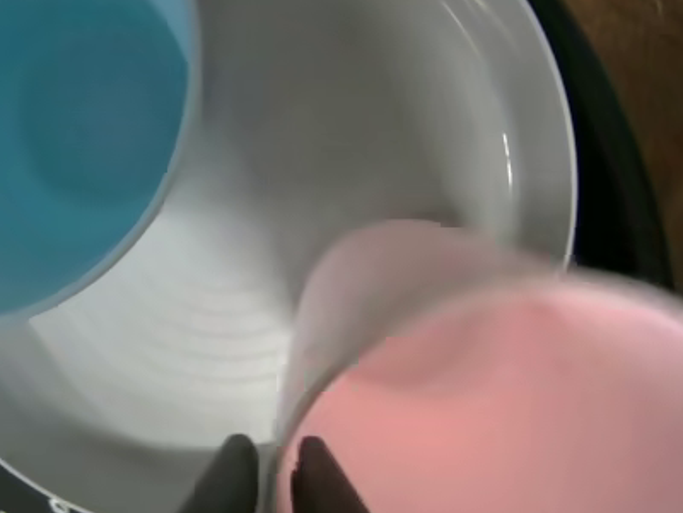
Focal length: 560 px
Q1. Please determine how far apart point (595, 9) and the plate at (379, 159) are. I need it in millimetres. Use a full sentence.
A1. A string stretched from point (595, 9) to the plate at (379, 159) would measure 80 mm.

Q2. depth of the plate at (379, 159)
I need it in millimetres. Use a full sentence.
A2. The picture puts the plate at (379, 159) at a depth of 170 mm.

Q3. Given point (239, 465) and point (215, 4), return the one closer to the camera. Use a full sentence.
A3. Checking point (239, 465) against point (215, 4), the one with less depth is point (239, 465).

Q4. How far is point (197, 505) from me, looking through this camera? I need it in millimetres. Use a full sentence.
A4. The z-distance from the camera to point (197, 505) is 67 mm.

Q5. Say the depth of point (303, 132). I need it in millimetres. Use a full sentence.
A5. The range from the camera to point (303, 132) is 165 mm.

